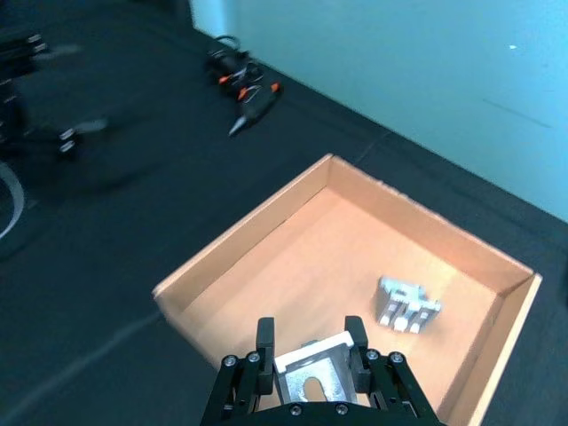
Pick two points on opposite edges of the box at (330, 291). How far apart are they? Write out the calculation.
True size ≈ 20.3 cm
Edge pixels: (225, 232), (495, 386)
Size in the image = sqrt((495 - 225)^2 + (386 - 232)^2) = 311 px
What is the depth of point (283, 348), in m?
0.251
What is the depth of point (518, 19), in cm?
50.8
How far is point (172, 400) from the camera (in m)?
0.227
